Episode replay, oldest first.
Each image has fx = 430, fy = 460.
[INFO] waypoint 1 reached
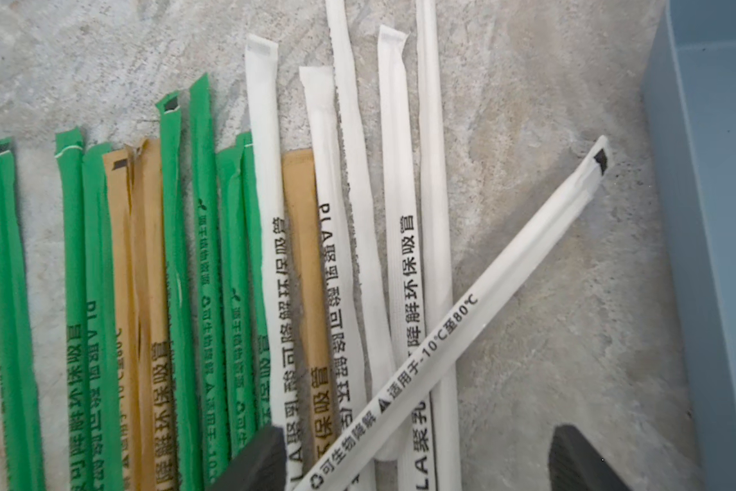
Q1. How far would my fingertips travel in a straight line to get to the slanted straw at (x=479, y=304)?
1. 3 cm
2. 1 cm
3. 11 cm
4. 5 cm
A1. 4

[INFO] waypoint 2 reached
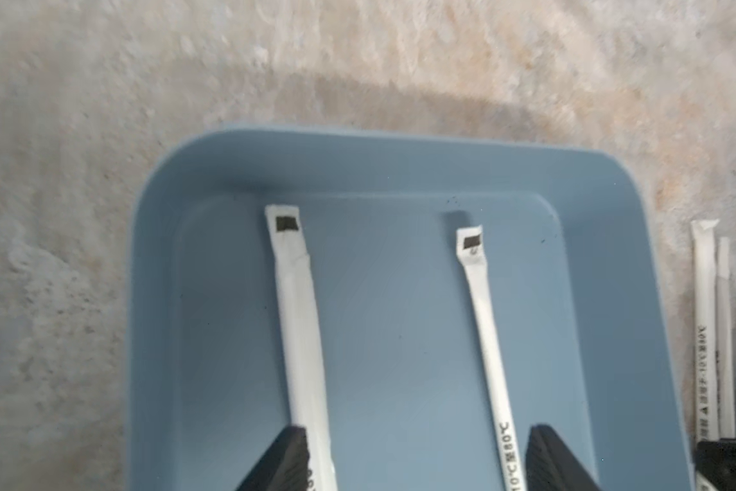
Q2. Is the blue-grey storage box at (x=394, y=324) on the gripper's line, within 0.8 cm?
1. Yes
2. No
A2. 2

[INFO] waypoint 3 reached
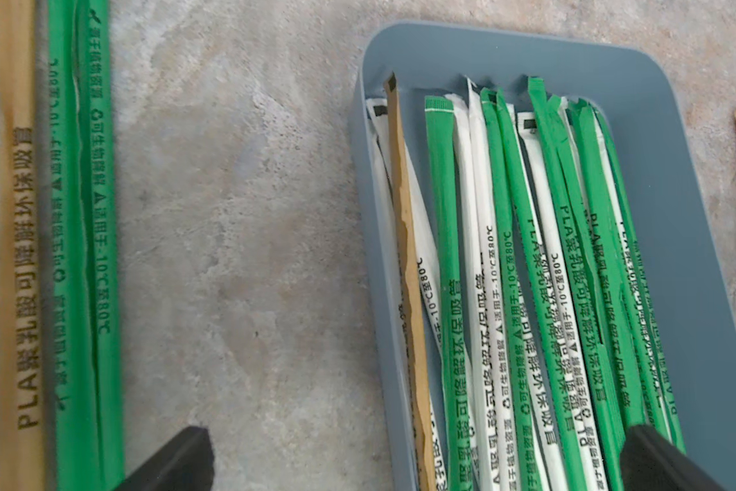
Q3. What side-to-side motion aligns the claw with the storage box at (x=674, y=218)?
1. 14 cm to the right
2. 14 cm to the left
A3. 1

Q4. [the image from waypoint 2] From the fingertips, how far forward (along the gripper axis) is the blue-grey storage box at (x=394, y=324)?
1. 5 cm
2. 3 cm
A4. 1

